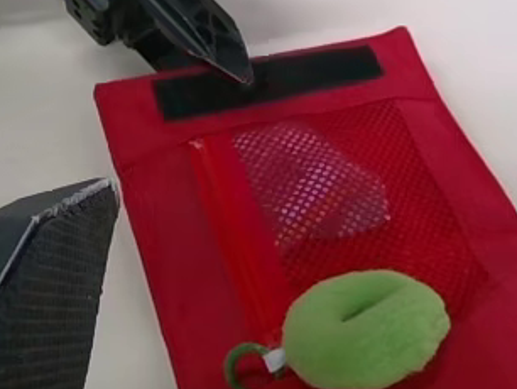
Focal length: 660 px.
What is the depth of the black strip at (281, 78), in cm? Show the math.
Physical span ~ 12.8 cm
Endpoints: (158, 102), (377, 60)
Span in pixels = sqrt((377 - 158)**2 + (102 - 60)**2) = 223 px
Depth = focal length * physical span / span in pixels = 660 * 12.8 / 223 = 37.9 cm
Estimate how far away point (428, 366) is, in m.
0.264
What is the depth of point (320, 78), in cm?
36.7
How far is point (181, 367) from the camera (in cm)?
26.2
